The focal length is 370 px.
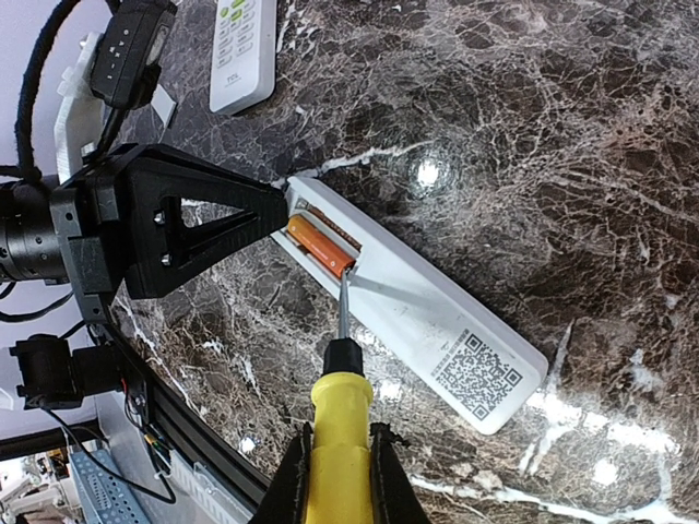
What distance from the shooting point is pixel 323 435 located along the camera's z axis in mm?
89

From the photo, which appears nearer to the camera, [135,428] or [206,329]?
[206,329]

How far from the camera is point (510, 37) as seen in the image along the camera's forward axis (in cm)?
12.9

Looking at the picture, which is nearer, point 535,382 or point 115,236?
point 535,382

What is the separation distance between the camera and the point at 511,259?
13.9 cm

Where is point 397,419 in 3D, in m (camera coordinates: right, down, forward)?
(0.029, 0.079, 0.176)

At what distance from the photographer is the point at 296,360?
0.218m

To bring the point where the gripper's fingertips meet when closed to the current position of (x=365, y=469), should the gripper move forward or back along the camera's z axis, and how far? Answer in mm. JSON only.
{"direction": "back", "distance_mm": 19}

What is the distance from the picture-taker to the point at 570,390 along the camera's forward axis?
0.406 feet

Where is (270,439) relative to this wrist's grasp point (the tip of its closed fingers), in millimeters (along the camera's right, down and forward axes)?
(-49, 73, 148)

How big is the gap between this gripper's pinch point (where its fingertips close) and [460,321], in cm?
6.7

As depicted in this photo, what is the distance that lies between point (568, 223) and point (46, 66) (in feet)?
2.190

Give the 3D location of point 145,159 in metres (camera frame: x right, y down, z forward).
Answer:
(-0.085, -0.045, 0.145)

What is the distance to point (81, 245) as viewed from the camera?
12.5 cm

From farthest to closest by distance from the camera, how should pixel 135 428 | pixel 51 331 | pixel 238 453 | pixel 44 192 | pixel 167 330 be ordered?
pixel 51 331
pixel 135 428
pixel 167 330
pixel 238 453
pixel 44 192

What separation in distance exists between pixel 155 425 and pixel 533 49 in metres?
0.482

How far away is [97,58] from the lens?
0.393 ft

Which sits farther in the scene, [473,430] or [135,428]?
[135,428]

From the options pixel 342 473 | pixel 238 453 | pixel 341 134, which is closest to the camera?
pixel 342 473

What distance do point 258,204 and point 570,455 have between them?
0.182 m

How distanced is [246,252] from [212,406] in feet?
0.470

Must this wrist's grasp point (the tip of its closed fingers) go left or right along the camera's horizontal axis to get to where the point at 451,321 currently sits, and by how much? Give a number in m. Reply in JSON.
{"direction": "right", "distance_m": 0.042}

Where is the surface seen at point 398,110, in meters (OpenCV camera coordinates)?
(0.028, -0.072, 0.166)

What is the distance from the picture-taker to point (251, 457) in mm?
258

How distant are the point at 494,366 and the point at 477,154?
85 millimetres

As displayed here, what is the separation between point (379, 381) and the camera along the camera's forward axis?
182 mm

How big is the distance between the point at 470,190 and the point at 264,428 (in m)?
0.206
